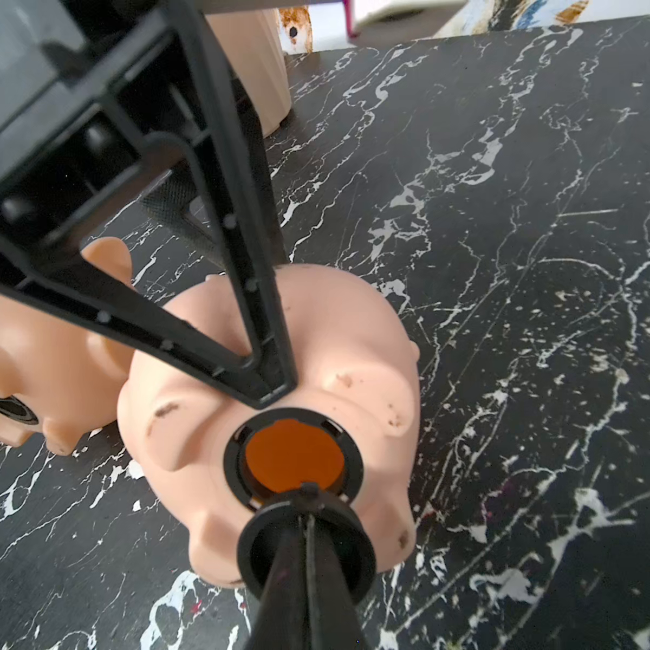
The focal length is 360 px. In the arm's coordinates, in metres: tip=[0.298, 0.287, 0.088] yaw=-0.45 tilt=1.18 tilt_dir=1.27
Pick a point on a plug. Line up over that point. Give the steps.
Plug: at (254, 554)
Going straight down, the gripper lands at: (311, 537)
Error right in the picture ≈ -0.007 m
Error up in the picture ≈ -0.006 m
Picture right, in the arm's axes = (cos(yaw), sin(yaw)) = (cos(-0.45), sin(-0.45)) = (0.900, -0.435)
Picture up, in the arm's axes = (-sin(yaw), cos(yaw)) = (0.435, 0.900)
Move = error right × picture right + error up × picture up = -0.007 × (0.900, -0.435) + (-0.006) × (0.435, 0.900) = (-0.009, -0.002) m
Goal = tip + move = (0.298, 0.287) + (-0.009, -0.002) = (0.289, 0.285) m
Length of the move = √((-0.009)² + (-0.002)²) = 0.009 m
Lined up already (within 0.02 m)? 0.009 < 0.02, so yes
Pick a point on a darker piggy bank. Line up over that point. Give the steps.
Darker piggy bank: at (28, 361)
Going straight down, the gripper lands at: (311, 537)
Error right in the picture ≈ -0.154 m
Error up in the picture ≈ 0.084 m
Picture right, in the arm's axes = (cos(yaw), sin(yaw)) = (cos(-0.45), sin(-0.45)) = (0.900, -0.435)
Picture up, in the arm's axes = (-sin(yaw), cos(yaw)) = (0.435, 0.900)
Move = error right × picture right + error up × picture up = -0.154 × (0.900, -0.435) + 0.084 × (0.435, 0.900) = (-0.102, 0.143) m
Goal = tip + move = (0.298, 0.287) + (-0.102, 0.143) = (0.196, 0.430) m
Length of the move = √((-0.102)² + 0.143²) = 0.176 m
Lined up already (within 0.02 m)? 0.176 ≥ 0.02, so no
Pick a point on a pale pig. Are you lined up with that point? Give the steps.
Pale pig: at (356, 337)
Going straight down, the gripper lands at: (311, 537)
Error right in the picture ≈ 0.019 m
Error up in the picture ≈ 0.045 m
Picture right, in the arm's axes = (cos(yaw), sin(yaw)) = (cos(-0.45), sin(-0.45)) = (0.900, -0.435)
Picture up, in the arm's axes = (-sin(yaw), cos(yaw)) = (0.435, 0.900)
Move = error right × picture right + error up × picture up = 0.019 × (0.900, -0.435) + 0.045 × (0.435, 0.900) = (0.037, 0.032) m
Goal = tip + move = (0.298, 0.287) + (0.037, 0.032) = (0.335, 0.319) m
Length of the move = √(0.037² + 0.032²) = 0.049 m
Lined up (within 0.02 m)? 0.049 ≥ 0.02, so no
